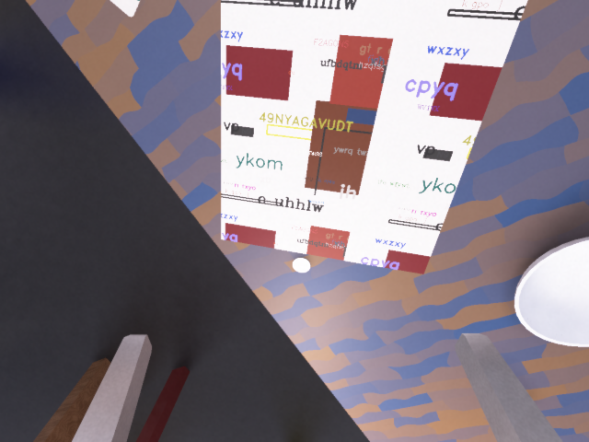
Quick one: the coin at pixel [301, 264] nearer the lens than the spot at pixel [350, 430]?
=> Yep.
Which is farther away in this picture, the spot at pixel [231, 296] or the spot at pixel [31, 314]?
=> The spot at pixel [31, 314].
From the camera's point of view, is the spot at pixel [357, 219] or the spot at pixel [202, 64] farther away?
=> The spot at pixel [357, 219].
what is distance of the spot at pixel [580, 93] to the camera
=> 26.4 centimeters.
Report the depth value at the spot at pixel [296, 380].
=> 184.6 centimeters.
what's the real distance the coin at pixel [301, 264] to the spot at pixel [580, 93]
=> 25.9 centimeters.
